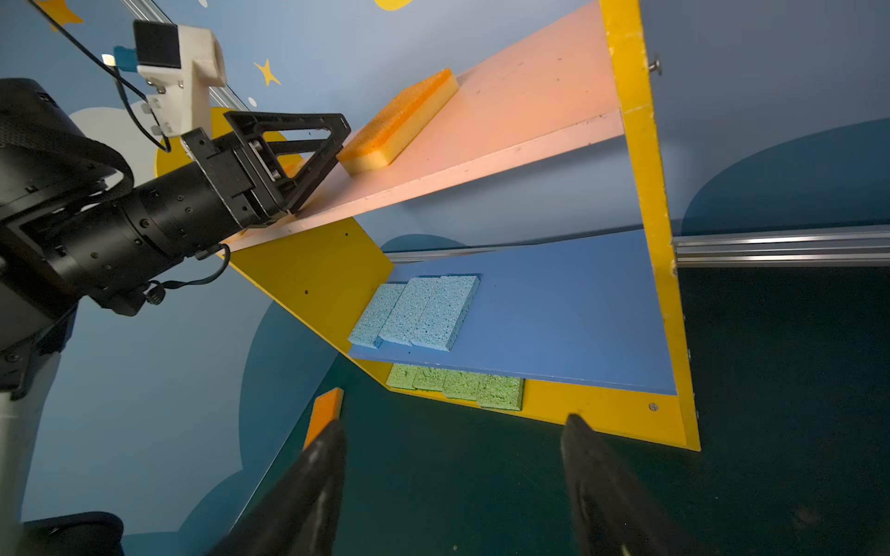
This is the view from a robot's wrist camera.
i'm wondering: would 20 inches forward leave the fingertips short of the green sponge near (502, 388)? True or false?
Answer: false
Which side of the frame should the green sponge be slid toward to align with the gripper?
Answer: left
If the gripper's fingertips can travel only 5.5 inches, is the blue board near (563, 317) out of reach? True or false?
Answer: true
